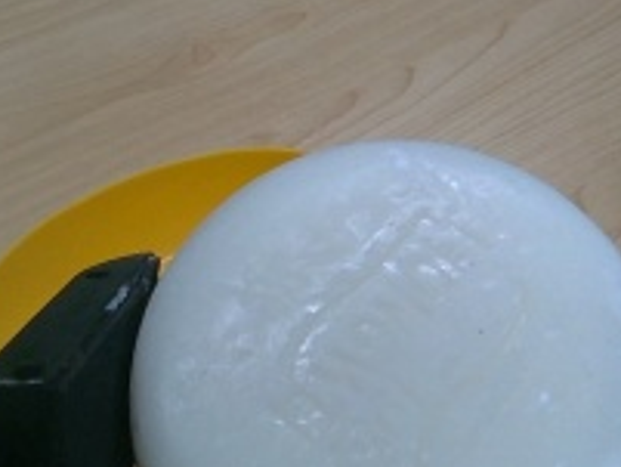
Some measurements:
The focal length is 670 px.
For this image, determine the depth of the surface at 517,146. Answer: It's about 29.8 centimeters away.
Depth estimate for the surface at 424,338, please. Answer: 7.4 centimeters or so.
I'd like the distance from the camera to the white ball at 400,394. Answer: Its depth is about 7.1 centimeters.
In three-dimensional space, how far apart are the surface at 338,187 and the white ball at 400,394? Answer: Approximately 2.7 centimeters.
How distant is the surface at 165,446 from the surface at 424,338? Answer: That's roughly 3.1 centimeters.
How far back from the lens is the surface at 393,211? Answer: I'd estimate 8.1 centimeters.
